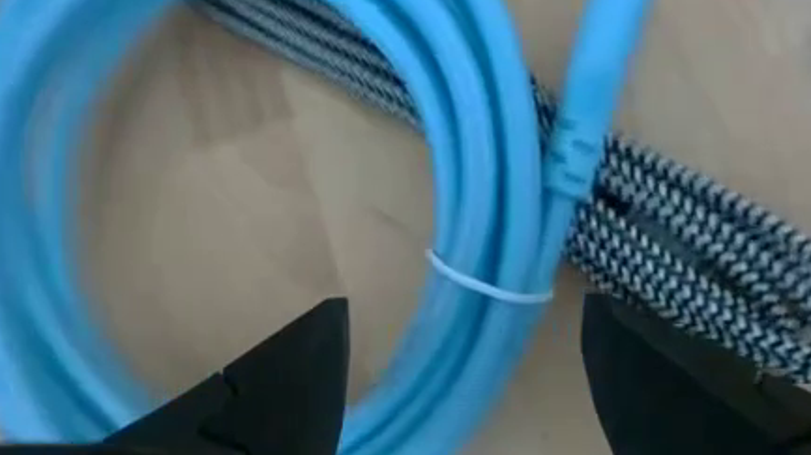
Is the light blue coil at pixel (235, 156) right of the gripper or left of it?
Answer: Hmm, left.
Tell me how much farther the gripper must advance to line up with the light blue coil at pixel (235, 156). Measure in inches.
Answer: 1.9in more.
